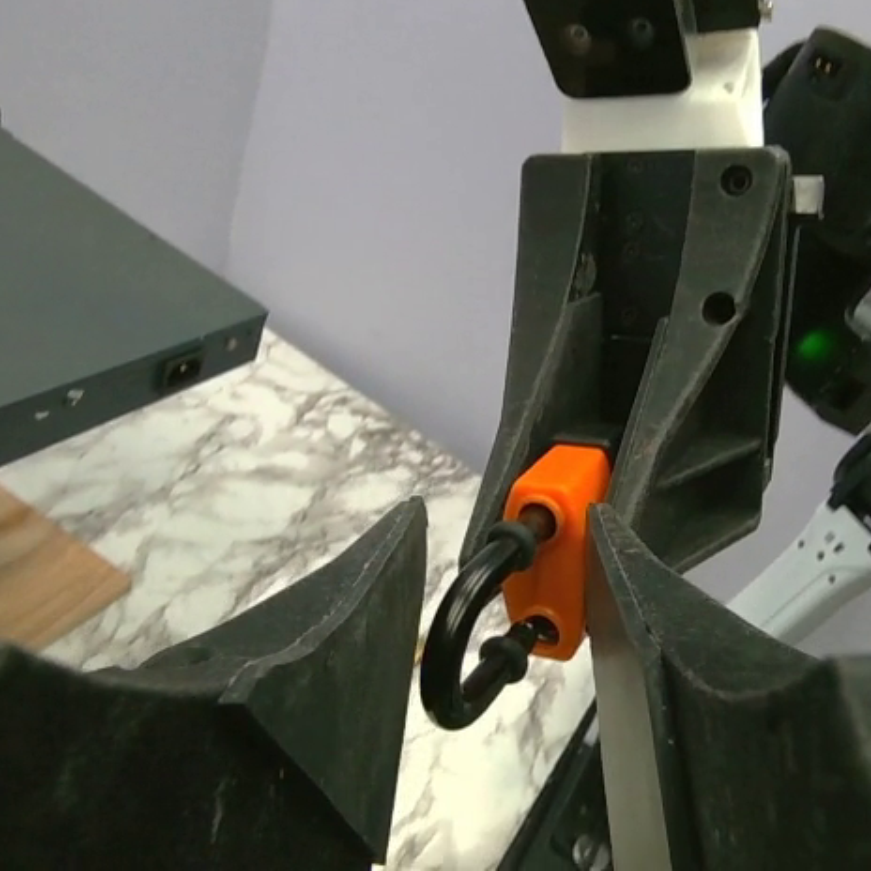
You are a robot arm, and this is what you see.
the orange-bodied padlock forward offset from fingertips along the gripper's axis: 1.0 cm
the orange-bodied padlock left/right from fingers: 1.3 cm right
